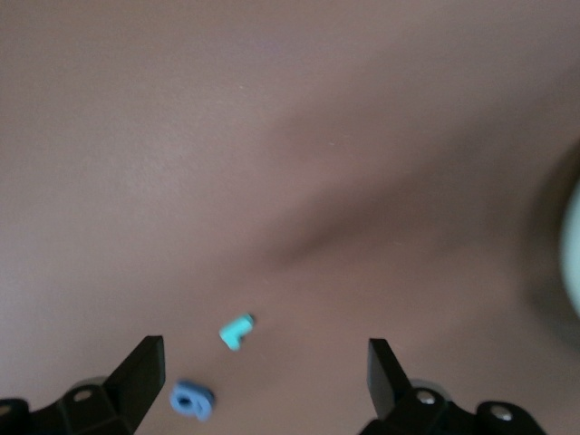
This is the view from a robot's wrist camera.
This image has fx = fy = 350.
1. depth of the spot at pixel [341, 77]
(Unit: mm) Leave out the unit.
217
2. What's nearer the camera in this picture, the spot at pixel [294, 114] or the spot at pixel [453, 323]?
spot at pixel [294, 114]
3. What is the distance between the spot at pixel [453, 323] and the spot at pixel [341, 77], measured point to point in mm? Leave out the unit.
192
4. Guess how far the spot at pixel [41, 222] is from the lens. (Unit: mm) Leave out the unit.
249
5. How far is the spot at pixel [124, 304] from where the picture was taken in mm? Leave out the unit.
264
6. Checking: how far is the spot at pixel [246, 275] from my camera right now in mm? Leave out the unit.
254
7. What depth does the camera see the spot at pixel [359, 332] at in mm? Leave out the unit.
263
